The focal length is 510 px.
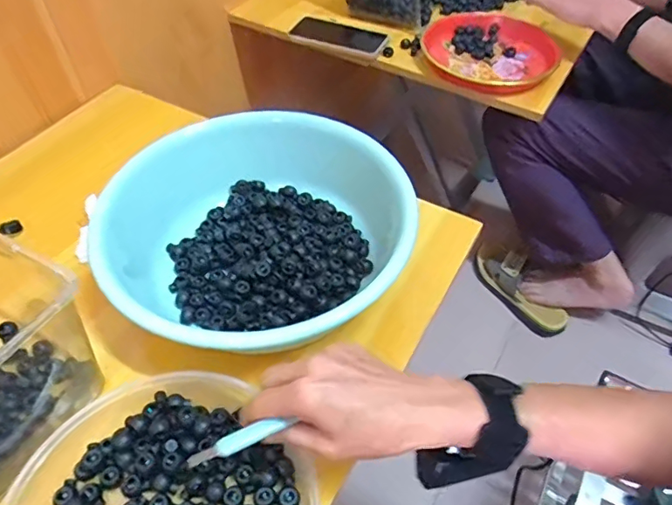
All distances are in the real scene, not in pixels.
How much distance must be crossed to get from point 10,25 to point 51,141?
0.15 m

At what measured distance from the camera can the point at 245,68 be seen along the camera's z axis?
3.998 ft

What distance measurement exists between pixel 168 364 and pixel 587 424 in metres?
0.40

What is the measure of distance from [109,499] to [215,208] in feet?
1.04

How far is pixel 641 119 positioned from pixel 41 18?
867mm

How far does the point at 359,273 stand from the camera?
21.19 inches

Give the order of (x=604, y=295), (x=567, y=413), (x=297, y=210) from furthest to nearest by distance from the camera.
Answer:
1. (x=604, y=295)
2. (x=297, y=210)
3. (x=567, y=413)

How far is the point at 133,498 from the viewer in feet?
1.35

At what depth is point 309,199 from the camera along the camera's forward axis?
614mm

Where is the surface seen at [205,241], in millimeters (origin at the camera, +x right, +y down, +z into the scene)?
(-144, -12, 576)

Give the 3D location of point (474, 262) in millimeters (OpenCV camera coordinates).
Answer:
(314, 23, 1151)

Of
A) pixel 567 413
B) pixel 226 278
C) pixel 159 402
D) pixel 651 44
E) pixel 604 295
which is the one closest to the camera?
pixel 567 413

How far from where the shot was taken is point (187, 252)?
0.57 m

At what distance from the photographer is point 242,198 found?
2.016 feet

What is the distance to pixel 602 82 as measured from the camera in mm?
927

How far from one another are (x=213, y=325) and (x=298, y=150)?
0.22 m

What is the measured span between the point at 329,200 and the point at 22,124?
0.44 m

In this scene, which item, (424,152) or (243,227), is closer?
(243,227)

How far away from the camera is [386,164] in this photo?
1.770 feet

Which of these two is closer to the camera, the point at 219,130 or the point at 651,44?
the point at 219,130

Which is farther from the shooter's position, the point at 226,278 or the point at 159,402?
the point at 226,278

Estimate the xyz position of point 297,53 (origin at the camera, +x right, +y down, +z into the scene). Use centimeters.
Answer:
(-8.6, -44.4, 115.8)

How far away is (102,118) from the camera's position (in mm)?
752
